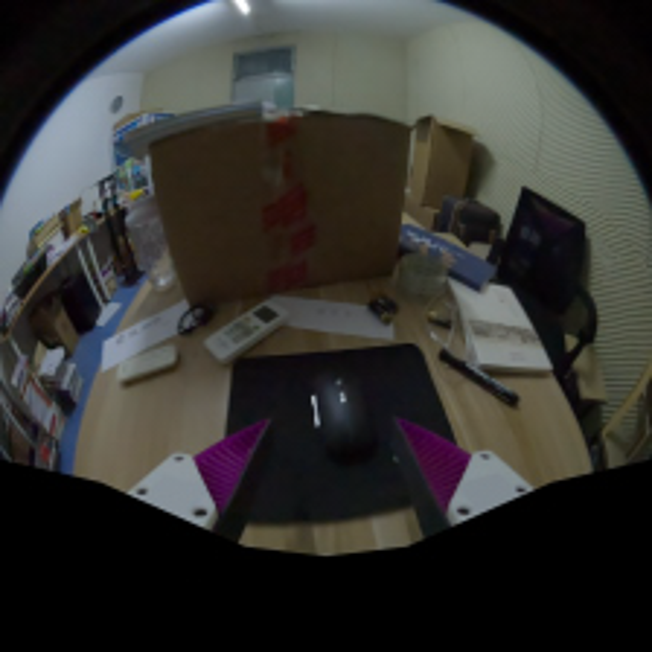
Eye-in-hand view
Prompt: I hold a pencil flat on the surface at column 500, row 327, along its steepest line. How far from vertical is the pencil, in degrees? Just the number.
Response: 89

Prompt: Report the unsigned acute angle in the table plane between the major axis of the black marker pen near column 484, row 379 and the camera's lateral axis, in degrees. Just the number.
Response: 45

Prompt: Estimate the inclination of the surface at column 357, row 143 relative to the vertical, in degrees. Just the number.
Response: 1

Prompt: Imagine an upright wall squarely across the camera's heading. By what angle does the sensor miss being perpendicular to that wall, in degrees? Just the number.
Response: 48

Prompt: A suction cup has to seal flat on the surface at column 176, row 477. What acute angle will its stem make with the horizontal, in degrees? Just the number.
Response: 51

